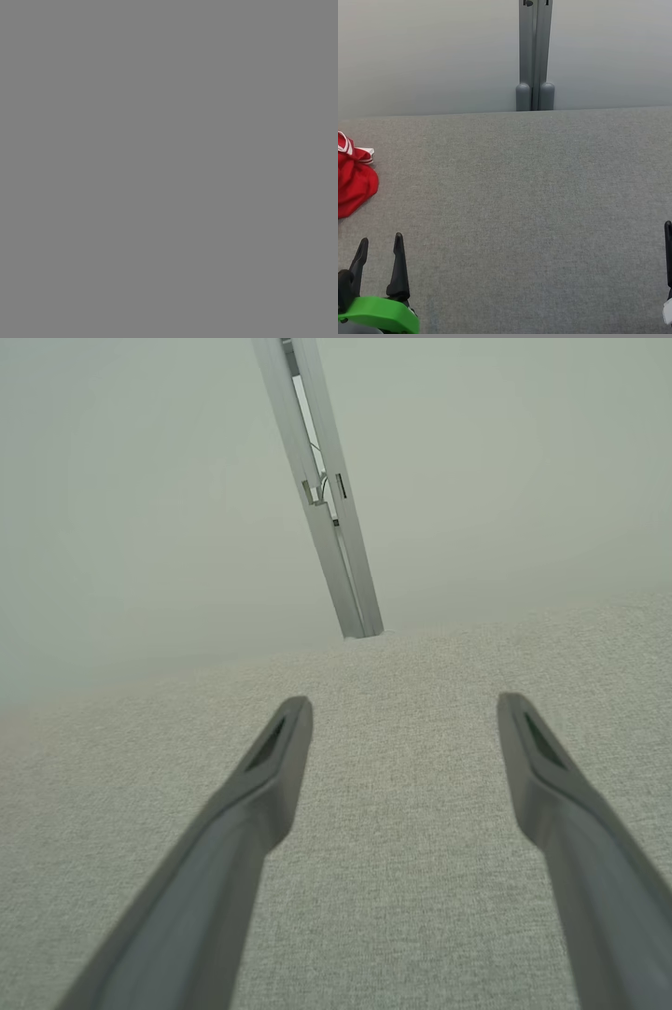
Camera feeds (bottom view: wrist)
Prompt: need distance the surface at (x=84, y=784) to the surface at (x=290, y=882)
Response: They're about 21.6 cm apart.

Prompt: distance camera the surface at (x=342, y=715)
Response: 35.7 cm.

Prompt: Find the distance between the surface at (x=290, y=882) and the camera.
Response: The camera is 24.2 cm from the surface at (x=290, y=882).

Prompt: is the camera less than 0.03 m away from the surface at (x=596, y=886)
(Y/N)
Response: N.

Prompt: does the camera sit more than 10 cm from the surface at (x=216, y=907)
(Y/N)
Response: N.

